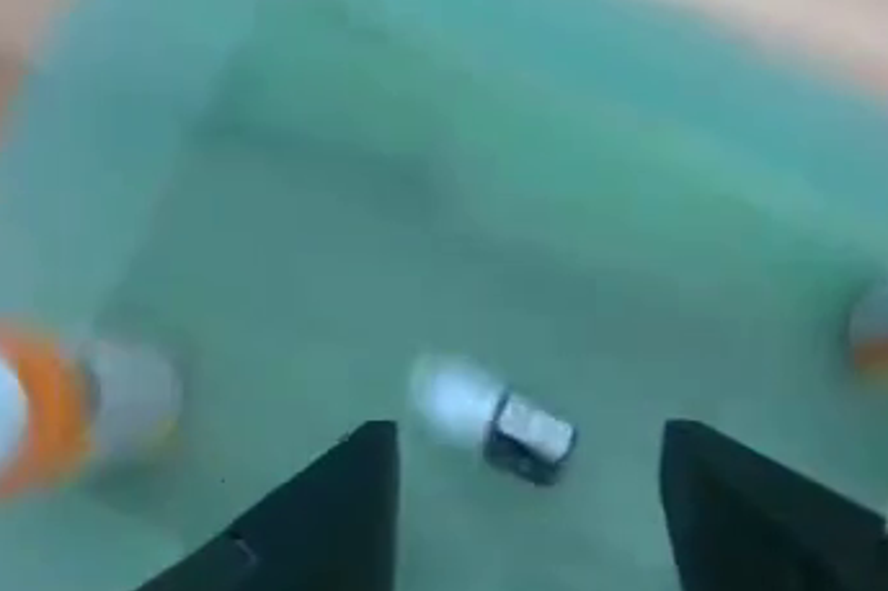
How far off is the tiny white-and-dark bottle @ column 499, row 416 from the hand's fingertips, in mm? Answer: About 138 mm
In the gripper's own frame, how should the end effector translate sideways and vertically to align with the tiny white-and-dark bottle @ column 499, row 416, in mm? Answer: Left by 2 mm, down by 56 mm
